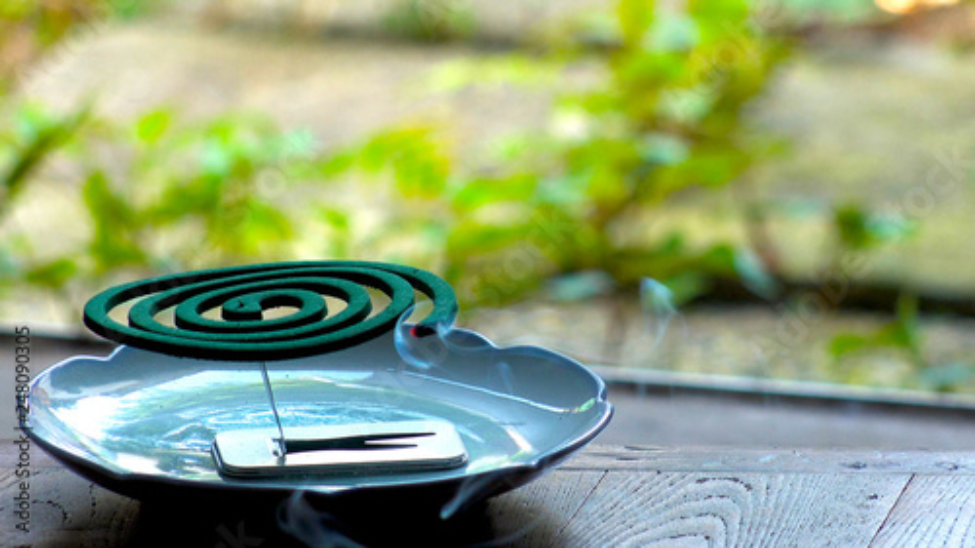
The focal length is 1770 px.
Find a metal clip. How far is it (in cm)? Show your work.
Position in the image: (340, 449)
Edges: (213, 455), (463, 445)
Apparent span = √((463 − 213)² + (455 − 445)²) = 250 px
Actual span ≈ 7.5 cm
Distance from the camera = focal length × actual span ÷ apparent span = 1770 × 7.5 ÷ 250 = 53.1 cm
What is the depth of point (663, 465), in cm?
59.2
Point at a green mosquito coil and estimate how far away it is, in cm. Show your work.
Position in the image: (264, 297)
Edges: (84, 320), (455, 297)
Apparent span = √((455 − 84)² + (320 − 297)²) = 372 px
Actual span ≈ 11.4 cm
Distance from the camera = focal length × actual span ÷ apparent span = 1770 × 11.4 ÷ 372 = 54.2 cm
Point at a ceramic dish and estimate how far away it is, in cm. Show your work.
Position in the image: (350, 385)
Edges: (28, 420), (607, 408)
Apparent span = √((607 − 28)² + (420 − 408)²) = 579 px
Actual span ≈ 18.9 cm
Distance from the camera = focal length × actual span ÷ apparent span = 1770 × 18.9 ÷ 579 = 57.8 cm
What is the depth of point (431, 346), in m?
0.608
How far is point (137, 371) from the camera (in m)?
0.596
